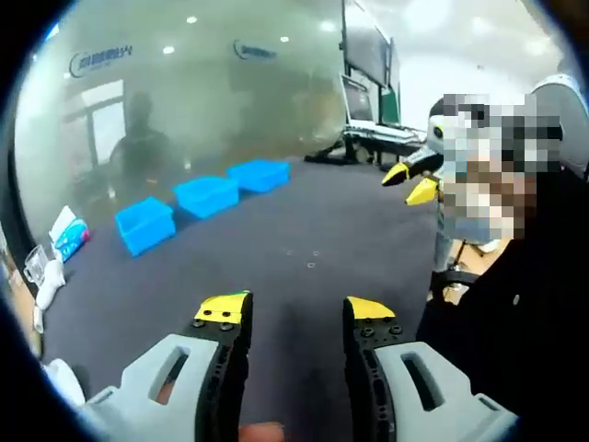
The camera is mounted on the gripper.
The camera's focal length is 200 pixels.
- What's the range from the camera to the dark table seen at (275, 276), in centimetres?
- around 23.6 cm
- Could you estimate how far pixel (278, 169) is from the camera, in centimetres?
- around 52.5 cm
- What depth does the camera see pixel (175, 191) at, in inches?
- around 16.5 in
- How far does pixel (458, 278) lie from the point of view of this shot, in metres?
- around 0.342 m
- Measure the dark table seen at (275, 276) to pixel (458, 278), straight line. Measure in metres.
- around 0.439 m
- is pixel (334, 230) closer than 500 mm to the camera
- yes
